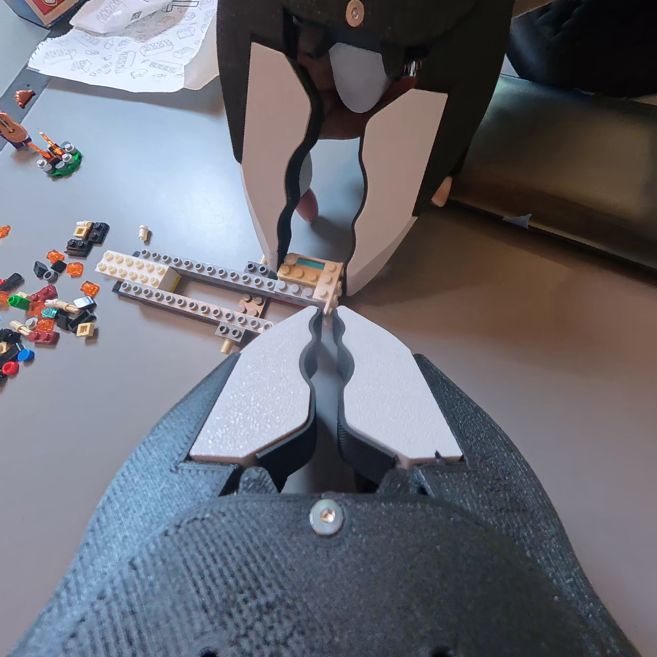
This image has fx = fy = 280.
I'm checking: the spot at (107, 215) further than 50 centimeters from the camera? No.
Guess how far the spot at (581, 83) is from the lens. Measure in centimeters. 18.0
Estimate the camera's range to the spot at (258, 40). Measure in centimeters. 9.9
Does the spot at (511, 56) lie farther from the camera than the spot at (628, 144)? Yes.
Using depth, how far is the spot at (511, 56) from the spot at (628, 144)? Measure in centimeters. 11.3
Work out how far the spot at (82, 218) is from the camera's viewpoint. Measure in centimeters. 21.1
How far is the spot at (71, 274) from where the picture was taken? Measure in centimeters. 19.4
